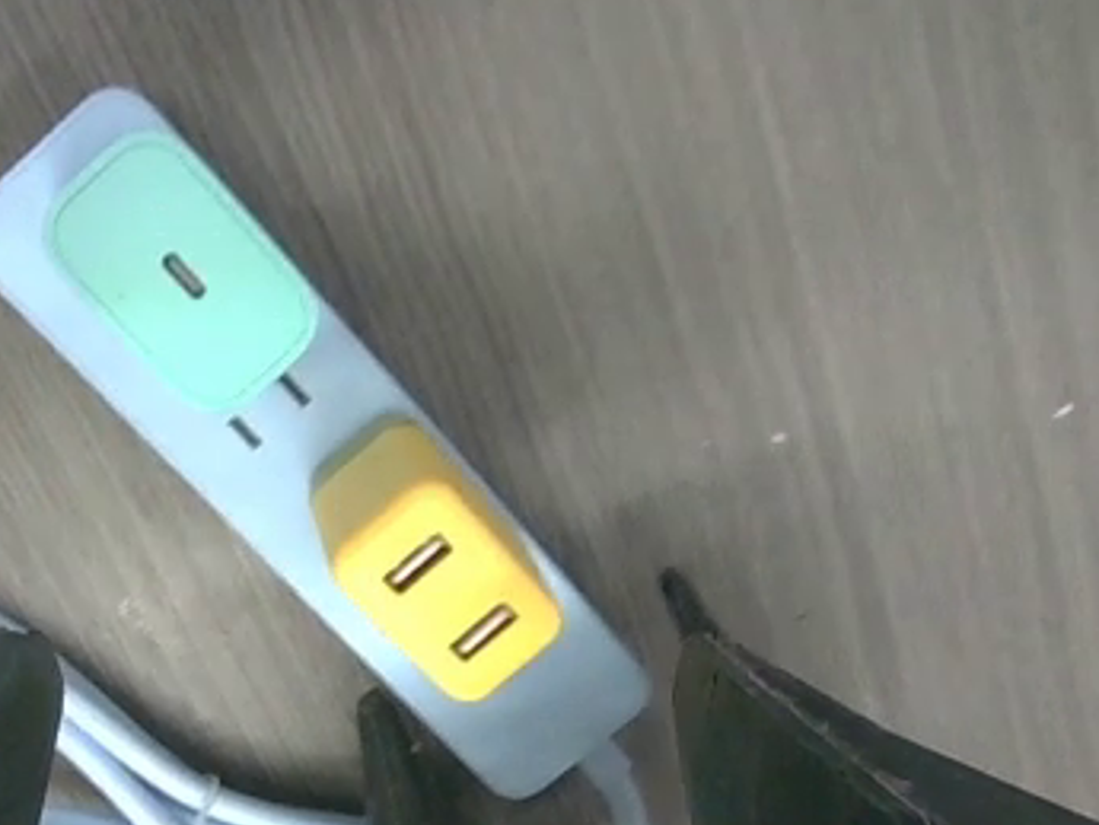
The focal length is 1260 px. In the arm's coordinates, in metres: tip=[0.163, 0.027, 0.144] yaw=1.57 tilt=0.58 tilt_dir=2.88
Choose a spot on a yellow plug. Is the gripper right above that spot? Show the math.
Yellow plug: at (425, 555)
Where the gripper would land: (276, 450)
Gap right in the picture ≈ 0.020 m
Gap up in the picture ≈ -0.008 m
Picture right, in the arm's axes = (cos(yaw), sin(yaw)) = (cos(1.57), sin(1.57)) = (0.001, 1.000)
Picture up, in the arm's axes = (-sin(yaw), cos(yaw)) = (-1.000, 0.001)
Move = gap right × picture right + gap up × picture up = 0.020 × (0.001, 1.000) + (-0.008) × (-1.000, 0.001) = (0.008, 0.020) m
Target = tip + move = (0.163, 0.027) + (0.008, 0.020) = (0.171, 0.047) m
Length of the move = √(0.008² + 0.020²) = 0.022 m
Lined up (within 0.02 m)? 0.022 ≥ 0.02, so no
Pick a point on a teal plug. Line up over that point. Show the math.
Teal plug: at (148, 230)
Where the gripper would land: (276, 450)
Gap right in the picture ≈ -0.023 m
Gap up in the picture ≈ 0.046 m
Picture right, in the arm's axes = (cos(yaw), sin(yaw)) = (cos(1.57), sin(1.57)) = (0.001, 1.000)
Picture up, in the arm's axes = (-sin(yaw), cos(yaw)) = (-1.000, 0.001)
Move = gap right × picture right + gap up × picture up = -0.023 × (0.001, 1.000) + 0.046 × (-1.000, 0.001) = (-0.046, -0.023) m
Target = tip + move = (0.163, 0.027) + (-0.046, -0.023) = (0.117, 0.004) m
Length of the move = √((-0.046)² + (-0.023)²) = 0.051 m
Lined up to begin with (within 0.02 m)? 0.051 ≥ 0.02, so no
